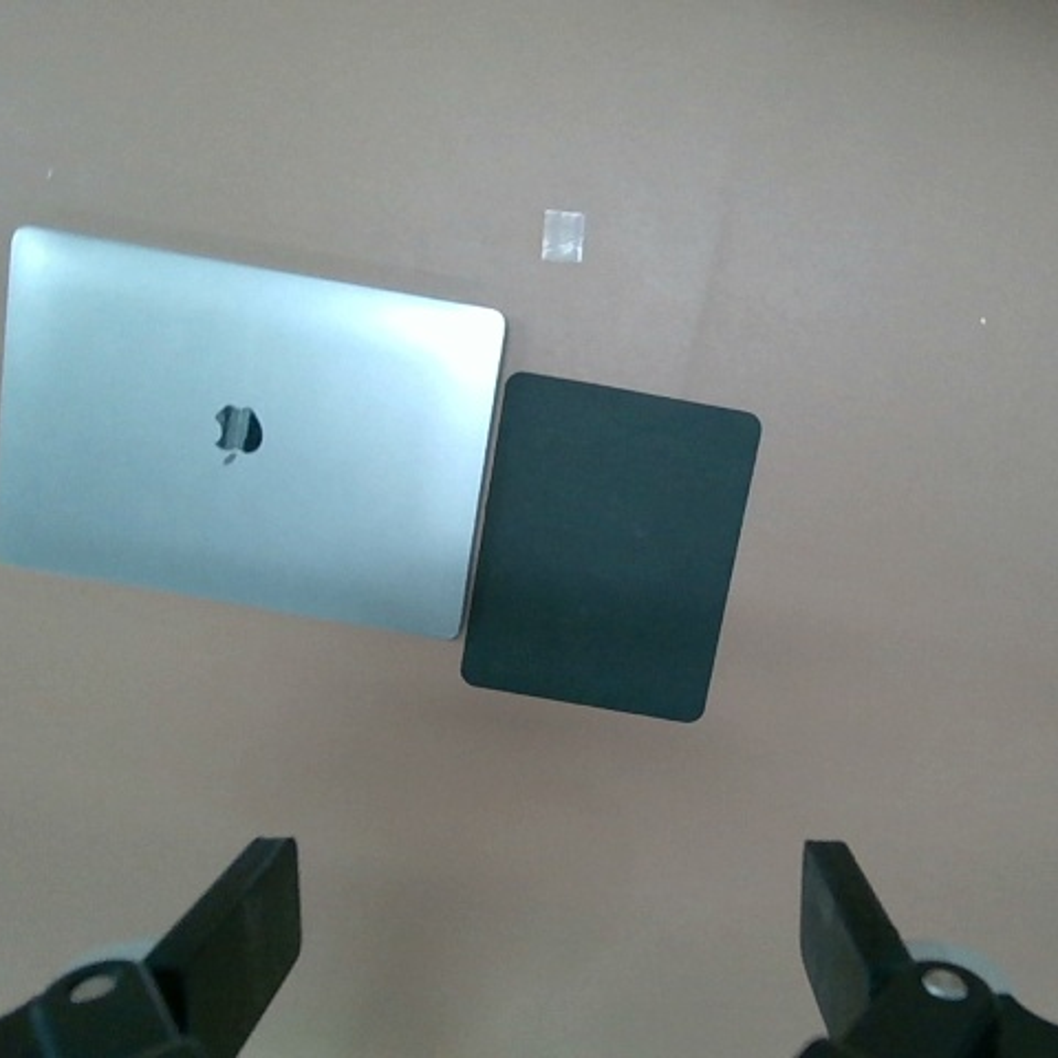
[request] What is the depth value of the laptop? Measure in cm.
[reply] It's about 52.6 cm away.
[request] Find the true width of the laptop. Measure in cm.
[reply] Around 20.8 cm, I'd say.
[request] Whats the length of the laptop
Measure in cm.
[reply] It measures roughly 30.0 cm.
